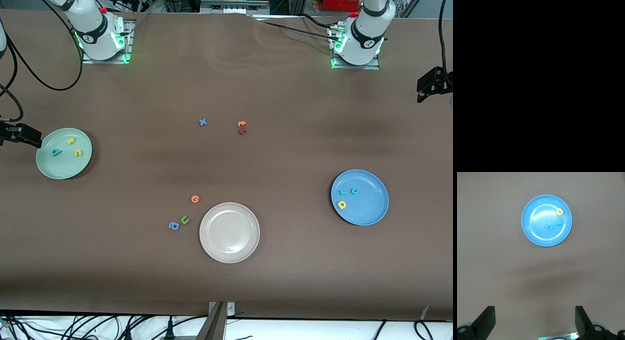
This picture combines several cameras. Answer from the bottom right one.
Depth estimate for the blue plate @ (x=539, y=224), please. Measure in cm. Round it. 55
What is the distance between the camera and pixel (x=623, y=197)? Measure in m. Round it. 0.52
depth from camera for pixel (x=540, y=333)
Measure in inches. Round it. 26
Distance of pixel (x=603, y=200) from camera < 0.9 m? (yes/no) yes
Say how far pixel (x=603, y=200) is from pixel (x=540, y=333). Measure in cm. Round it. 66
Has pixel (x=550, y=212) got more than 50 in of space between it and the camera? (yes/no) no
